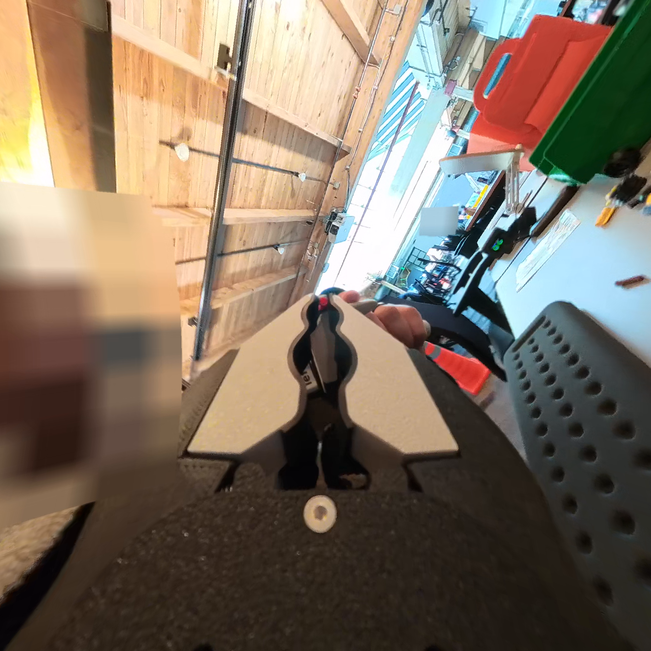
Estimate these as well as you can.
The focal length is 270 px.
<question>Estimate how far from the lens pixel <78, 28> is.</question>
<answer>112.9 centimeters.</answer>
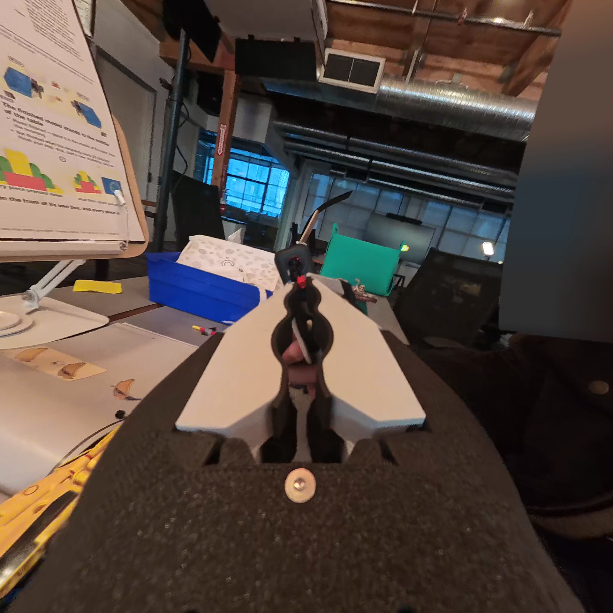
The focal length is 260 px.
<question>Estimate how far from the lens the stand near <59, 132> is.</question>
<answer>32.9 centimeters.</answer>
